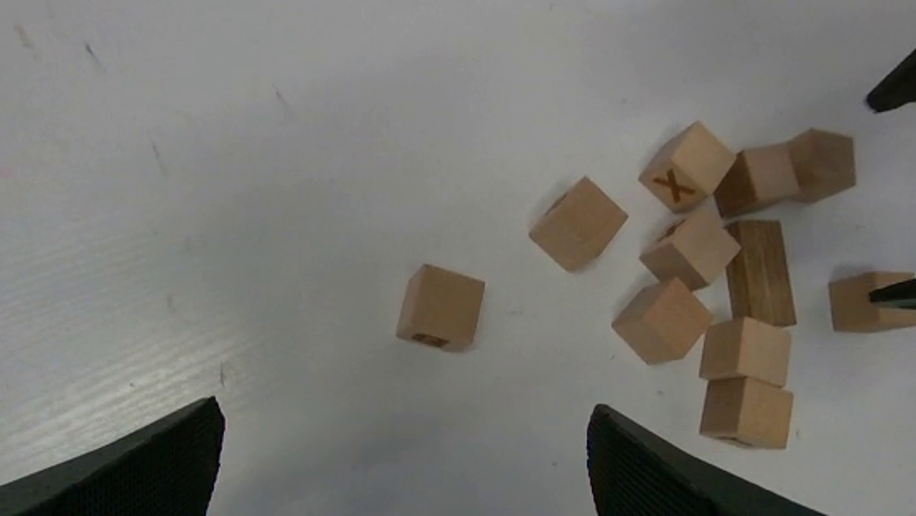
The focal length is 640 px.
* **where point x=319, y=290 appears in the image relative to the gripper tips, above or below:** above
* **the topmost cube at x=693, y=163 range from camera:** 32.5cm
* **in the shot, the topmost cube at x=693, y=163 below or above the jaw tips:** above
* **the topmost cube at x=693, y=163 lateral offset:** 14.1cm right
